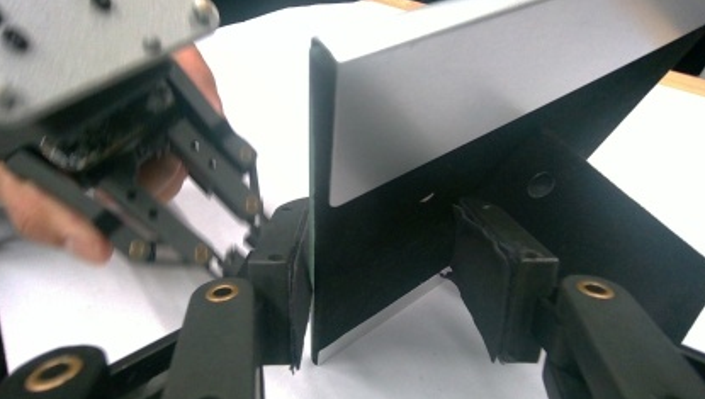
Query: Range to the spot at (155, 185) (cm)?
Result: ~17.7 cm.
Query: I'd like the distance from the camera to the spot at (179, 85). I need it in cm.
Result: ~14.5 cm.
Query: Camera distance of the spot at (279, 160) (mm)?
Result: ~279 mm.
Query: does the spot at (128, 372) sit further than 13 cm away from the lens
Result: Nope.
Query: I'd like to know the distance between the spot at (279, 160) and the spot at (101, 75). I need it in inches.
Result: ~7.2 in.
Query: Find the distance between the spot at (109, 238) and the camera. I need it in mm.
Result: ~139 mm.
